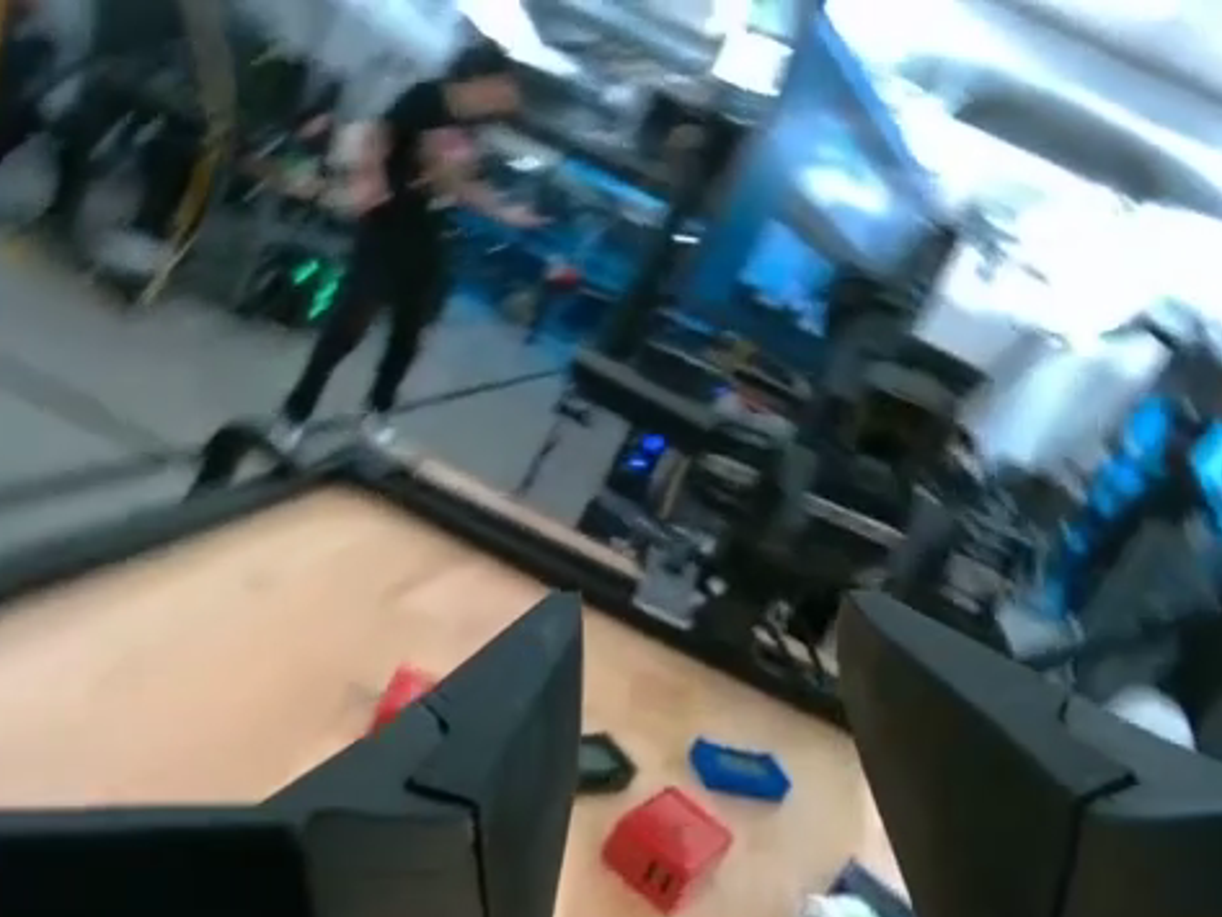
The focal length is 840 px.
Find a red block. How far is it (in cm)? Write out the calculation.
Position in the image: (670, 840)
Edge pixels: (629, 884), (703, 809)
Size in the image = sqrt((703 - 629)^2 + (884 - 809)^2) = 105 px
Real size ≈ 5.6 cm
Distance = focal length * real size / size in the image = 840 * 5.6 / 105 = 44.8 cm
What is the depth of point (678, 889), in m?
0.403
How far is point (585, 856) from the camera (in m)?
0.419
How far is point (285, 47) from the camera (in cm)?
439.1
